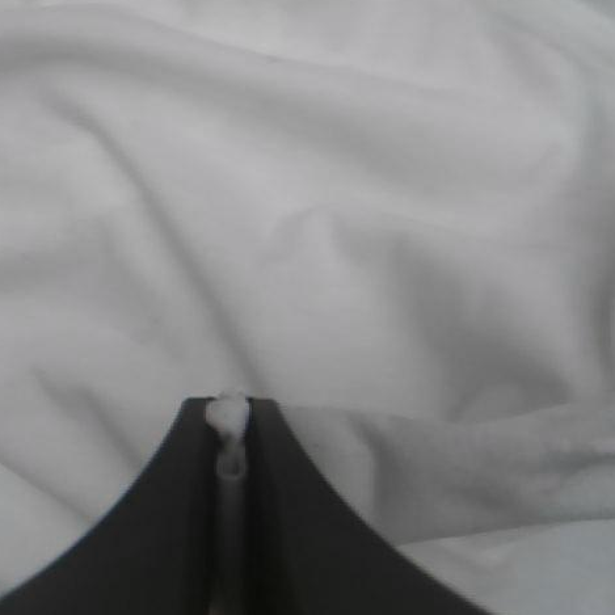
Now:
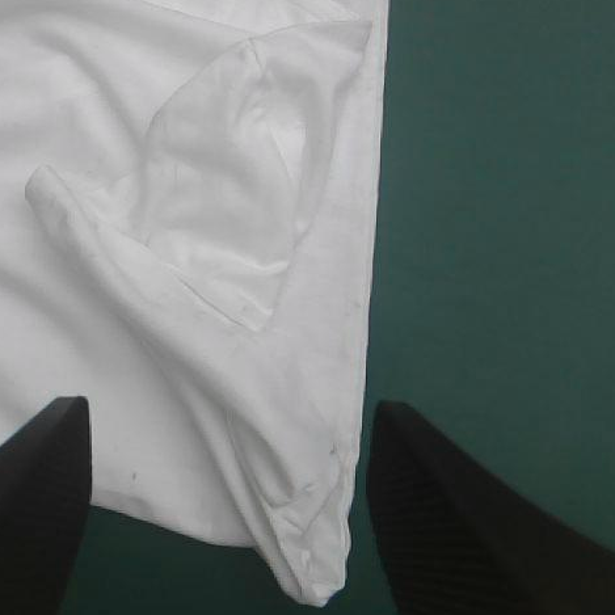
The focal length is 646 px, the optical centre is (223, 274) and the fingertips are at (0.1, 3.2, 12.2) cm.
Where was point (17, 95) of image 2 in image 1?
[24, 205]
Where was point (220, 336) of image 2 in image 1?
out of view
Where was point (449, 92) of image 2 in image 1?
out of view
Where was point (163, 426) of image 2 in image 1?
out of view
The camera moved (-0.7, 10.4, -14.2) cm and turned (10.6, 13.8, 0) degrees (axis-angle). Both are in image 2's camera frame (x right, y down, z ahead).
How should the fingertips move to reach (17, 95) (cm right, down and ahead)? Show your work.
Same point in image 1: (24, 205)
Lens distortion: small
With the camera's turn undone = (24, 205) rotated by (-10.6, -13.8, 0) degrees = (-163, 324)
Shift in y = 324 - 95 = 229 px
Pixels from centre = 324 - 274 = 50 px
Depth = (focal length * move down - pixels from centre * move ahead) / shift = (646 * 10.4 - 50 * (-14.2)) / 229 = (6718.4 - (-710)) / 229 = 7428.4 / 229 = 32.4 cm
Right of the camera = (x - centre x) * depth / focal length = (17 - 223) * 32.4 / 646 = -10.3 cm
Down from the camera = (y - centre y) * depth / focal length = (95 - 274) * 32.4 / 646 = -9.0 cm
From the fingertips = (right, down, depth) - fingertips = (-10.3, -9.0, 32.4) - (0.1, 3.2, 12.2) = (-10.4, -12.2, 20.2) cm
Is that point where the fingertips would close? no
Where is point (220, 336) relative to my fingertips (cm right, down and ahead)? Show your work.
Same point in image 1: out of view, so can't triangulate
Estimated depth: about 30.5 cm
Right of the camera = (x - centre x) * depth / focal length = (220 - 223) * 30.5 / 646 = -0.1 cm
Down from the camera = (y - centre y) * depth / focal length = (336 - 274) * 30.5 / 646 = 2.9 cm
From the fingertips = (right, down, depth) - fingertips = (-0.1, 2.9, 30.5) - (0.1, 3.2, 12.2) = (-0.2, -0.3, 18.3) cm
Is that point where the fingertips would close? no
